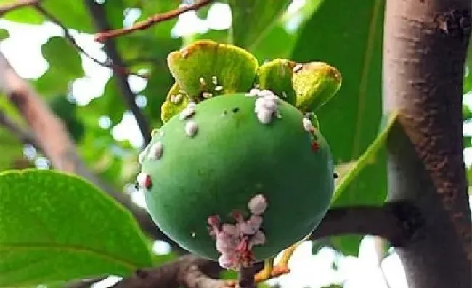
[INFO] camera range to the green persimmon fruit at column 237, row 174: 10.2 inches
[INFO] nearest to cam (the spot at pixel column 399, row 79|the dark shaded leaf at column 62, row 56): The spot at pixel column 399, row 79
[INFO] which farther the brown twig at column 80, row 49 vs the green sepal at column 212, row 69: The brown twig
[INFO] 3D distance between the brown twig at column 80, row 49 and the dark shaded leaf at column 62, row 56: 6.3 inches
[INFO] the green leaf at column 364, row 157 depth value: 12.0 inches
[INFO] camera depth of the spot at pixel column 293, row 207: 10.4 inches
[INFO] less depth (the spot at pixel column 264, row 127 vs the spot at pixel column 352, row 36): The spot at pixel column 264, row 127
[INFO] direct distance the green leaf at column 364, row 157–the green persimmon fruit at column 237, row 174: 2.2 inches
